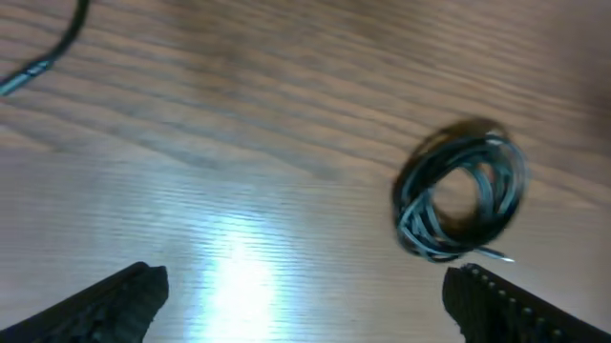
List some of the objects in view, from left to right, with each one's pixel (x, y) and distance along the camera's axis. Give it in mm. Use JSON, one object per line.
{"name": "black cable", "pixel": [35, 68], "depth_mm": 164}
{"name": "coiled black cable", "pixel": [479, 147], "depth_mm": 230}

